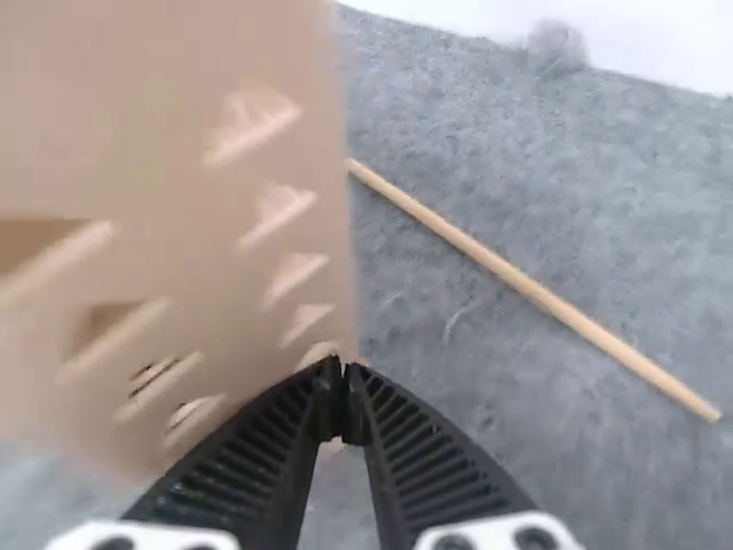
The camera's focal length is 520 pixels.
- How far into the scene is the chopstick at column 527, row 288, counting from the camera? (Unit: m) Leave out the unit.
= 0.202
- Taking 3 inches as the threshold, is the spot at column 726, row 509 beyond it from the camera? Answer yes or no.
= yes
